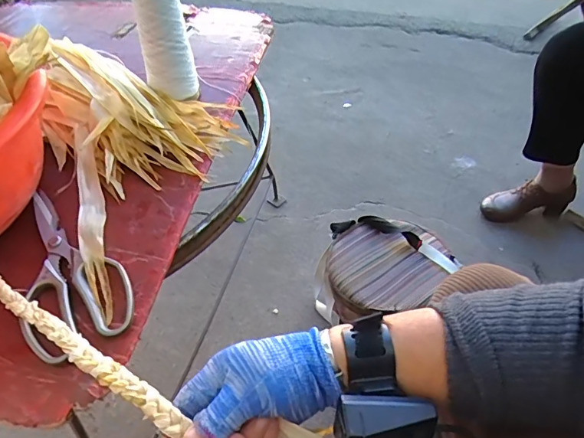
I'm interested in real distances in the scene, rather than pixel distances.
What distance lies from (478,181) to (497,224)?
0.18 m

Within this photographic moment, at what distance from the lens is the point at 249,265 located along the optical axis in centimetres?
101.4

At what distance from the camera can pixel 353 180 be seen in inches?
47.20

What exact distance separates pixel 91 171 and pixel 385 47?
162.3 cm

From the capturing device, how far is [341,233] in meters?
0.88

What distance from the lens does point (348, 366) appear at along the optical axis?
1.050 feet

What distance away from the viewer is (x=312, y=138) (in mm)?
1336

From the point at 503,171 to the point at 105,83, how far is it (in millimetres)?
1094

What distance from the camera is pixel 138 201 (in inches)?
19.52

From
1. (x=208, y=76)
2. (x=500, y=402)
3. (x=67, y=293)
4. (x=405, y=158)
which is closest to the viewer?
(x=500, y=402)

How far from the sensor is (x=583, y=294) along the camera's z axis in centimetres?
30.5

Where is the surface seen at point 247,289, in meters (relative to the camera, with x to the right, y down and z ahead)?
(-0.102, 0.159, 0.976)

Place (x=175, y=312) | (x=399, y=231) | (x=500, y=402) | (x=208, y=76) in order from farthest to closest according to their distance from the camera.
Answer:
(x=175, y=312) > (x=399, y=231) > (x=208, y=76) > (x=500, y=402)

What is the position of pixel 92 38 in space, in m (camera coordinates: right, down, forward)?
(-0.362, -0.327, 0.780)

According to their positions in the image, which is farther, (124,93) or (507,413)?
(124,93)

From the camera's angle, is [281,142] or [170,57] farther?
[281,142]

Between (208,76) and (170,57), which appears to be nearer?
(170,57)

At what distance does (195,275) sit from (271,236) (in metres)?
0.21

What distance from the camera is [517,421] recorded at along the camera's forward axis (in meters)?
0.32

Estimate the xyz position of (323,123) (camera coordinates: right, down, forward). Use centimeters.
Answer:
(10.1, -31.2, 140.7)

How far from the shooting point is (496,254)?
40.56 inches

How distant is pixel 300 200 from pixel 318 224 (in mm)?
115

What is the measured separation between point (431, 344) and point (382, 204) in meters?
0.85
